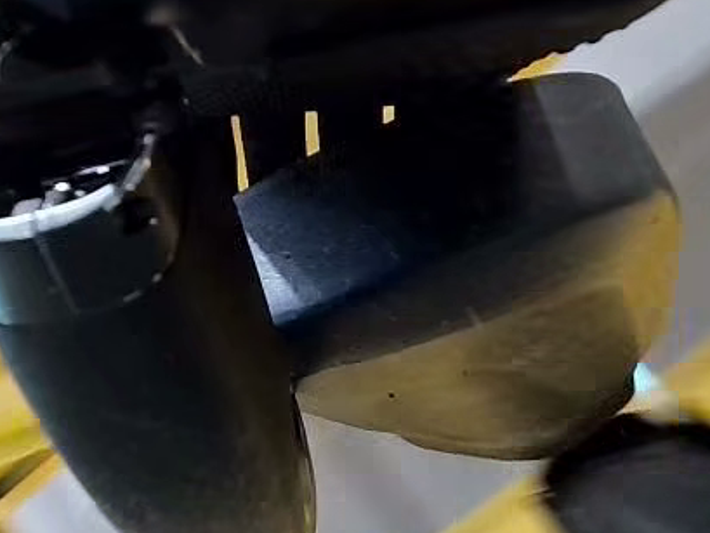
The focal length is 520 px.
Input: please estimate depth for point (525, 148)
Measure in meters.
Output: Roughly 0.089m.
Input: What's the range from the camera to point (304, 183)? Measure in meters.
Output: I'd estimate 0.093m.
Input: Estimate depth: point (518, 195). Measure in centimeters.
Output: Roughly 8.6cm from the viewpoint.
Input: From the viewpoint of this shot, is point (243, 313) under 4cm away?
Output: no
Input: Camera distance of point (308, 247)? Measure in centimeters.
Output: Estimated at 8.7cm.
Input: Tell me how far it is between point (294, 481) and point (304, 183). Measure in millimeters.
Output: Approximately 51mm.
